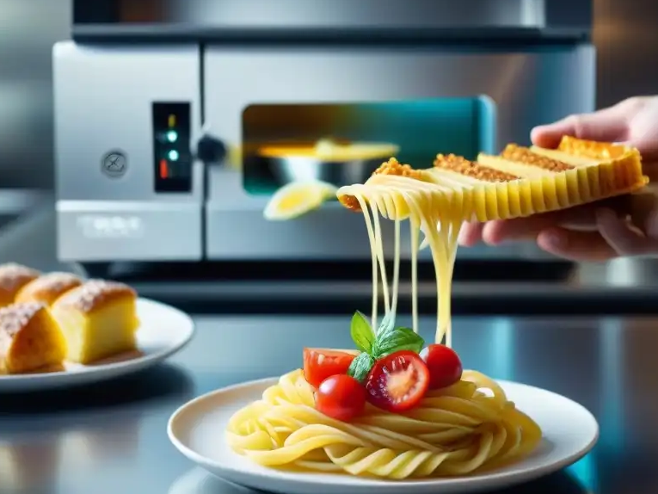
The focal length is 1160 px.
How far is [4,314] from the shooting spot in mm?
1175

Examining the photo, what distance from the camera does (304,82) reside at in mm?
1940

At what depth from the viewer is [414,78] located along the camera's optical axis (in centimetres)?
192

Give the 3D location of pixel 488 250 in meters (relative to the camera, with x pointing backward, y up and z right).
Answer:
(-1.96, -0.01, 0.27)

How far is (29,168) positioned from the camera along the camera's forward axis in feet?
8.18

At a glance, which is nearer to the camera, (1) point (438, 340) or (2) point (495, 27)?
(1) point (438, 340)

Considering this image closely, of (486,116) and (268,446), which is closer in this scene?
(268,446)

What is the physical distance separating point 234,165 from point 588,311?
64 centimetres

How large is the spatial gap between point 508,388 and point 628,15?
1344 millimetres

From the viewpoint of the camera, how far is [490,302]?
192 centimetres

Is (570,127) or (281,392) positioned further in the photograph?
(570,127)

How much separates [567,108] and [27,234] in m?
1.07

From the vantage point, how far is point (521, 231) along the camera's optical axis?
1.34 m

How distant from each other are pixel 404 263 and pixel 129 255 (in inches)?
18.4

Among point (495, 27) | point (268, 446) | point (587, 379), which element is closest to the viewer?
point (268, 446)

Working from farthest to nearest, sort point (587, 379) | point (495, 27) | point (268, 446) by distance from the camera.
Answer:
point (495, 27)
point (587, 379)
point (268, 446)

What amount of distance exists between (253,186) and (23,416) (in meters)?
0.95

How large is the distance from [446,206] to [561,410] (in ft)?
0.67

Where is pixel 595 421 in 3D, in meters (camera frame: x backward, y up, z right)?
(-0.97, -0.15, 0.22)

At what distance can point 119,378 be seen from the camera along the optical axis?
1239mm

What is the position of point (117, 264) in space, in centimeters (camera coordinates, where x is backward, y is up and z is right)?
(-205, -3, -37)

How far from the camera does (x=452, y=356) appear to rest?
95 centimetres

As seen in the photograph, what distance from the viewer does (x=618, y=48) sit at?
7.37ft
